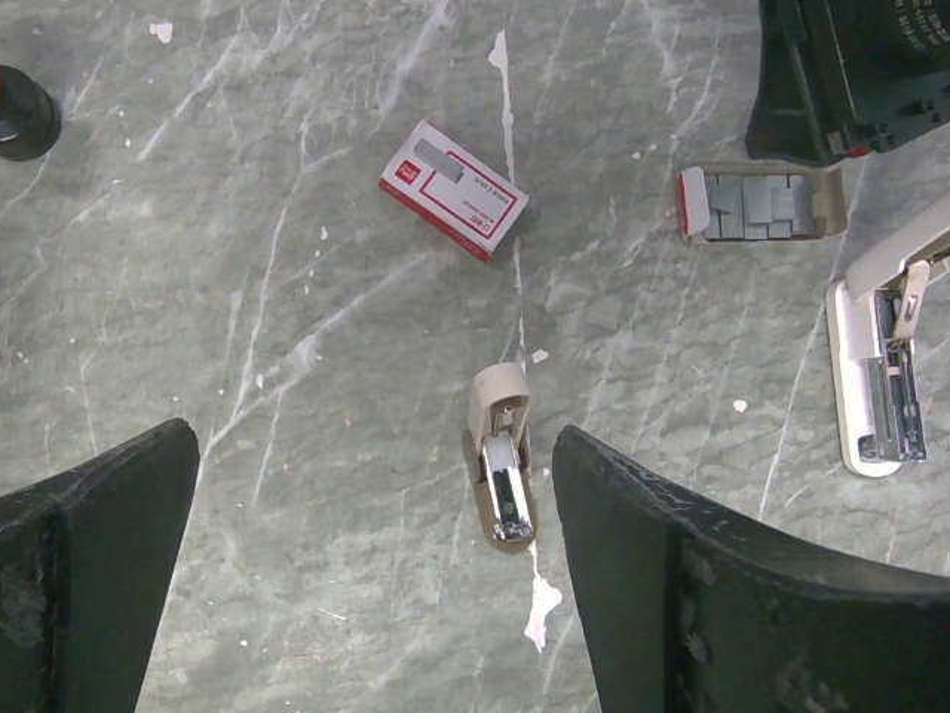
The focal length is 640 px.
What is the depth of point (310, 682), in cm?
32.0
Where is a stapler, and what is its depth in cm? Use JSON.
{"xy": [875, 300], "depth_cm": 32.0}
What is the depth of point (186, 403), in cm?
32.4
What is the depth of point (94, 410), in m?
0.32
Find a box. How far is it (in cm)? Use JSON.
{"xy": [438, 178], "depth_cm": 32.2}
